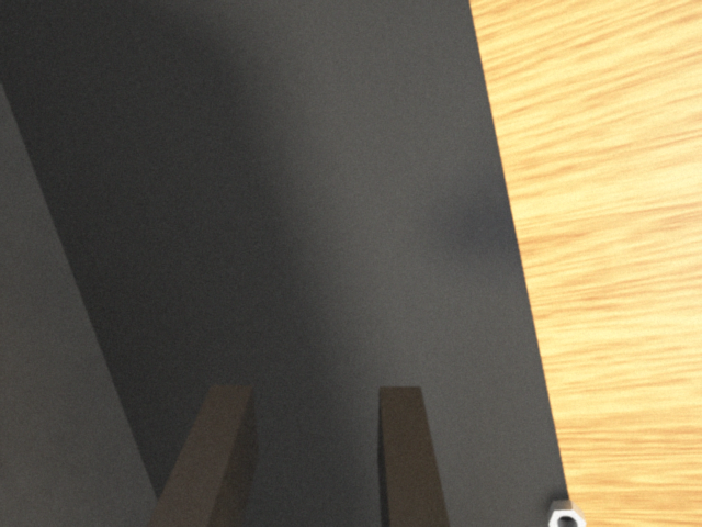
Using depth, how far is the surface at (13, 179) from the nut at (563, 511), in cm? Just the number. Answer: 38.7
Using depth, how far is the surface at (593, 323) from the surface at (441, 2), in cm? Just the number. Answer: 17.2
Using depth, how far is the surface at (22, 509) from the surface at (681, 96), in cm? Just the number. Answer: 39.9
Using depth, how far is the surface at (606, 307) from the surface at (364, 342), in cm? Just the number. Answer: 12.7
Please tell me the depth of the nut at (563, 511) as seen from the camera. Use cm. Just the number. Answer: 24.8
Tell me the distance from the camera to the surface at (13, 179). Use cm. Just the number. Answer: 31.0
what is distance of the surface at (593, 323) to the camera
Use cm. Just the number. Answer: 23.2
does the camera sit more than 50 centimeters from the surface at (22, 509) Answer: No
